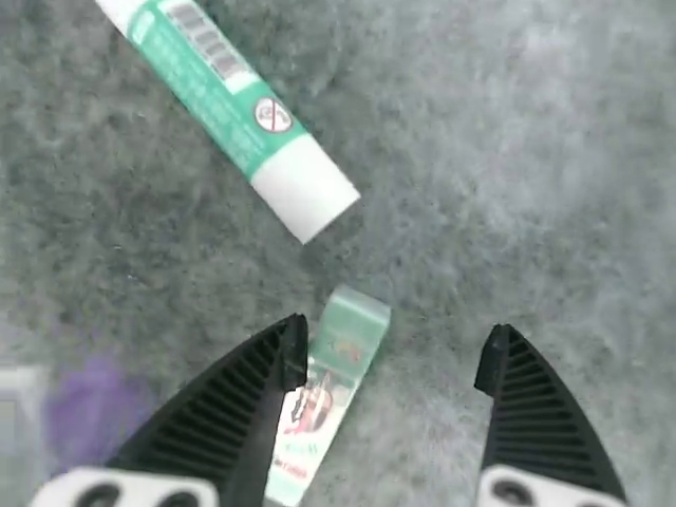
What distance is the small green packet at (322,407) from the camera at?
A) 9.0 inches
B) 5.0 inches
B)
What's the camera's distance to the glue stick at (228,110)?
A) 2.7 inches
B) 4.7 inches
B)
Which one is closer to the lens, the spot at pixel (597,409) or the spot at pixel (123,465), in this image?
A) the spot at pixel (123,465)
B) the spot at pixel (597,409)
A)
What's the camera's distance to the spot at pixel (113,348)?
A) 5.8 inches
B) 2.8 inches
A)
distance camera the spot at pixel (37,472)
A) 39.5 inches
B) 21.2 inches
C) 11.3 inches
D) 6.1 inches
D)
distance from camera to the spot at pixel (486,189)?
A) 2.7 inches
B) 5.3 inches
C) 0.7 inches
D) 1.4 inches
B)
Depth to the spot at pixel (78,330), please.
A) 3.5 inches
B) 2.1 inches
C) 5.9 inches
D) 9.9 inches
C)
